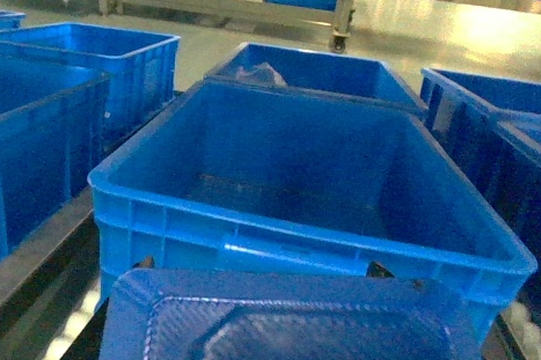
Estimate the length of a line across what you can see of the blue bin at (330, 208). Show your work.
True size ≈ 31.4 cm
Edges: (89, 180), (508, 229)
Size in the image = sqrt((508 - 89)^2 + (229 - 180)^2) = 422 px
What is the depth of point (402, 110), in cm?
68.2
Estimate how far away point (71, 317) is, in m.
0.449
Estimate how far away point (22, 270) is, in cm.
46.4
